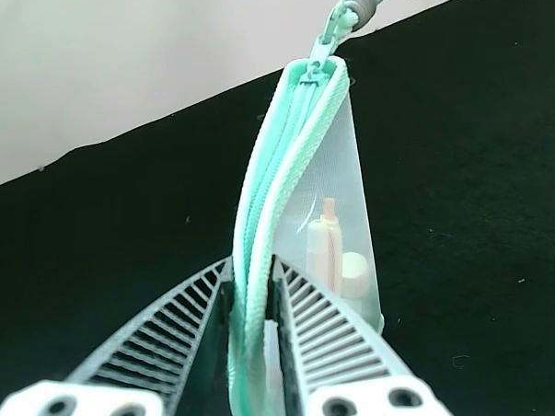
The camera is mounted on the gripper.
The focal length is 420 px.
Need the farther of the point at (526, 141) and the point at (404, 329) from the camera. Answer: The point at (526, 141).
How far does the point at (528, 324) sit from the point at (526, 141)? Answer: 18.6 cm.
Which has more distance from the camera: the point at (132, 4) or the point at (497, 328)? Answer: The point at (132, 4).
